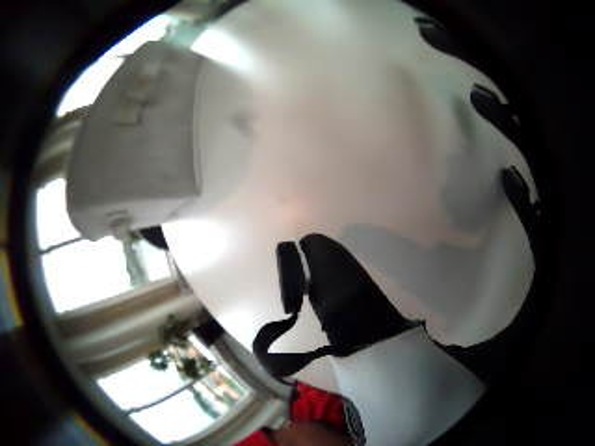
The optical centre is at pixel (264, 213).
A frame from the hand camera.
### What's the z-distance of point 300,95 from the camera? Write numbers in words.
three inches

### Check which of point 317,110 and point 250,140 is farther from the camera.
point 250,140

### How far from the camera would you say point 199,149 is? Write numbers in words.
six inches

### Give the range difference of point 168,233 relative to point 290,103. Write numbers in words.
six inches

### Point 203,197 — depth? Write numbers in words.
six inches

